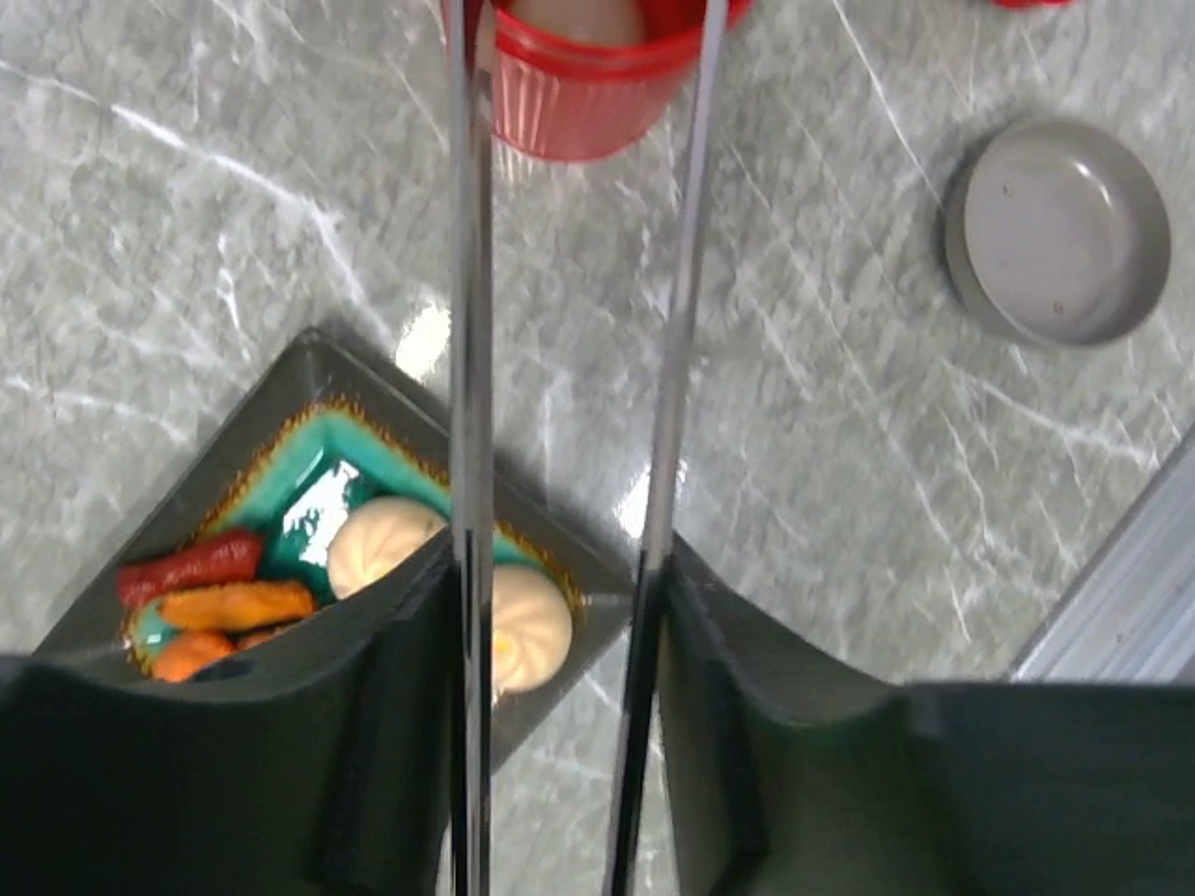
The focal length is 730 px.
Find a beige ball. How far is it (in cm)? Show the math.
Position in the image: (533, 620)
Opposite edges: (533, 570), (533, 687)
Size in the image = 687 - 570 = 117 px
True size ~ 5.5 cm
Depth = focal length * true size / size in the image = 730 * 5.5 / 117 = 34.3 cm
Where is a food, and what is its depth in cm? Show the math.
Position in the image: (383, 531)
Opposite edges: (329, 575), (419, 505)
Size in the image = sqrt((419 - 329)**2 + (575 - 505)**2) = 114 px
True size ~ 5.0 cm
Depth = focal length * true size / size in the image = 730 * 5.0 / 114 = 32.0 cm
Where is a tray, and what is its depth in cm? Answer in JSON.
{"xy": [333, 415], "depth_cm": 33.2}
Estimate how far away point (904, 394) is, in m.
0.379
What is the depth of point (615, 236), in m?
0.346
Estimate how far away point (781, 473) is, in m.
0.380
